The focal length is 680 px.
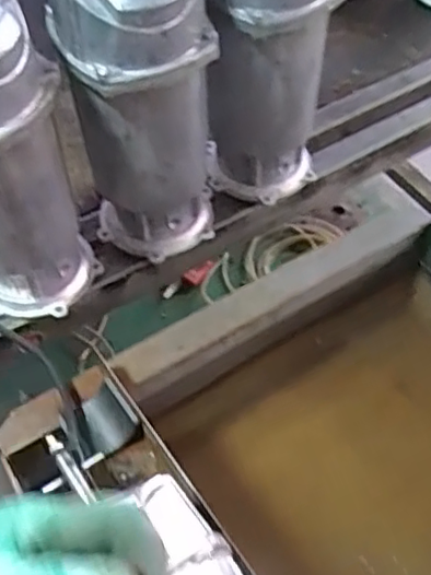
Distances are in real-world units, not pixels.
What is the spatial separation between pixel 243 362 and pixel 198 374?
0.075m

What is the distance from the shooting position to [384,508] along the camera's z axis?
774 mm

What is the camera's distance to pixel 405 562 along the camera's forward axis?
0.750 metres

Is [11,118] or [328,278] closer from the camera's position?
[11,118]

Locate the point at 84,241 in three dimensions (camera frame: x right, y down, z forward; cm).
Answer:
(-14.7, -5.0, 79.8)

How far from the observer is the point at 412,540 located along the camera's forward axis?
759 millimetres

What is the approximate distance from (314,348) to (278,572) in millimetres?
275

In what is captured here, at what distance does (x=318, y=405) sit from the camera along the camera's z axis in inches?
32.60

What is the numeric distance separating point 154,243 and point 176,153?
129 millimetres

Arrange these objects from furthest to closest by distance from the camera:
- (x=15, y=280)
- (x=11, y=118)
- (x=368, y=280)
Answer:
(x=368, y=280) > (x=15, y=280) > (x=11, y=118)

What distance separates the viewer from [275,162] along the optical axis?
0.803 metres

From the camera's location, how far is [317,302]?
78.5 centimetres

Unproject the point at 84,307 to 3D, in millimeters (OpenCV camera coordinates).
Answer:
(-147, 26, 789)

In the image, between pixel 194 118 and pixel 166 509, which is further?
pixel 194 118

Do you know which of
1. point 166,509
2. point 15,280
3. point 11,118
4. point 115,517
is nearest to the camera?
point 115,517

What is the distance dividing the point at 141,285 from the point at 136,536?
53.1 centimetres

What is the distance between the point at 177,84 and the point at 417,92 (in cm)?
46.8

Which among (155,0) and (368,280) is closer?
(155,0)

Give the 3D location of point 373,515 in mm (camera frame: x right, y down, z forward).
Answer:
(188, 271, 769)

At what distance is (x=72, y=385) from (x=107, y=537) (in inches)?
15.73

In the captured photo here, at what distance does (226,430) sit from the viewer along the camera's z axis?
81.3cm

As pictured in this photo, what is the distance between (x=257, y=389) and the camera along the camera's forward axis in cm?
82.2

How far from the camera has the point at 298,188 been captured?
834 millimetres
